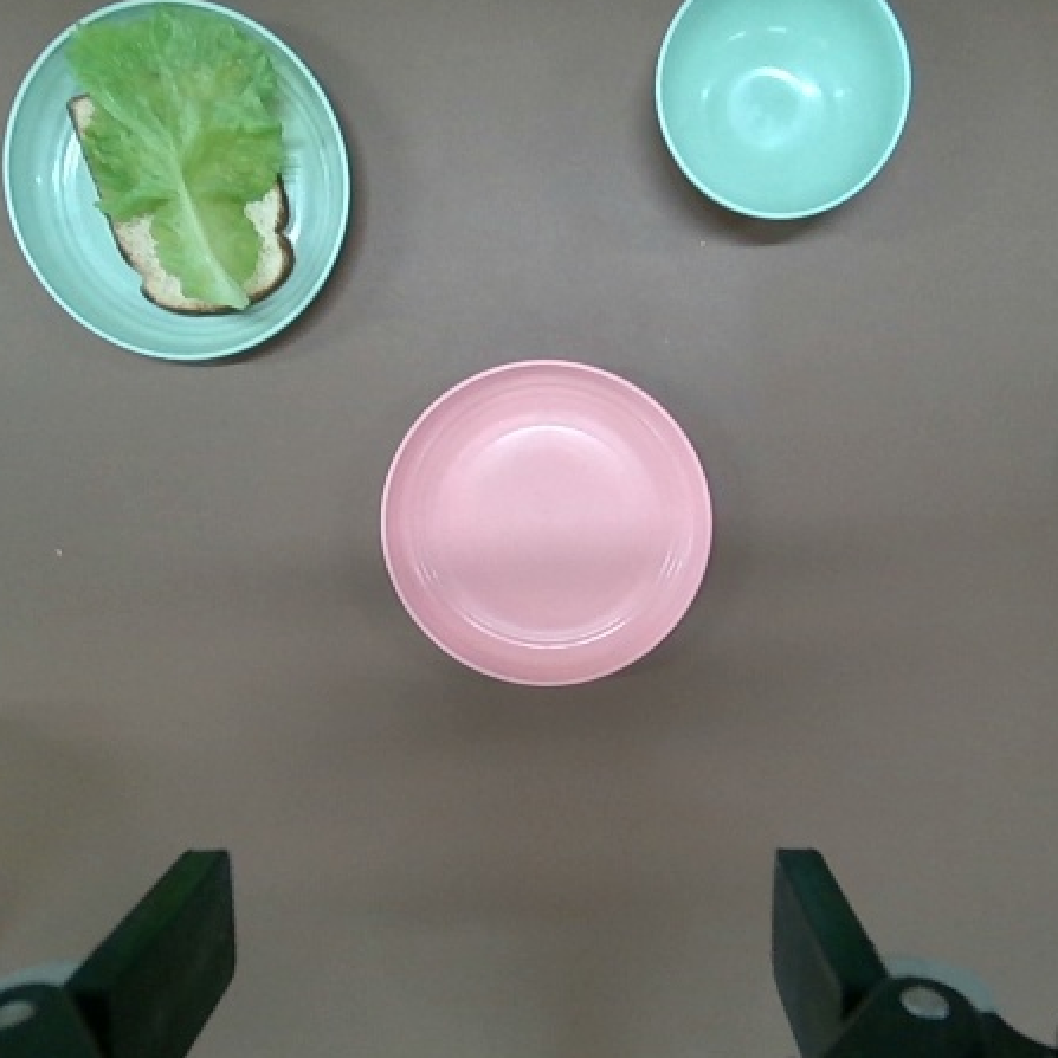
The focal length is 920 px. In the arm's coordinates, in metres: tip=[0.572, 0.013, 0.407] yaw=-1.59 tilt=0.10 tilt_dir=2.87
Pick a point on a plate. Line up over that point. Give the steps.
Plate: pixel (547, 514)
Going straight down, the gripper lands at: (564, 498)
Error right in the image ≈ -0.010 m
Error up in the image ≈ -0.009 m
Image right, in the arm's axes = (cos(yaw), sin(yaw)) = (cos(-1.59), sin(-1.59)) = (-0.019, -1.000)
Image up, in the arm's axes = (-sin(yaw), cos(yaw)) = (1.000, -0.019)
Move = error right × image right + error up × image up = -0.010 × (-0.019, -1.000) + (-0.009) × (1.000, -0.019) = (-0.009, 0.010) m
New position = tip + move = (0.572, 0.013) + (-0.009, 0.010) = (0.563, 0.023) m
Distance to move = √((-0.009)² + 0.010²) = 0.013 m
Lined up before the move (within 0.02 m)? 0.013 < 0.02, so yes
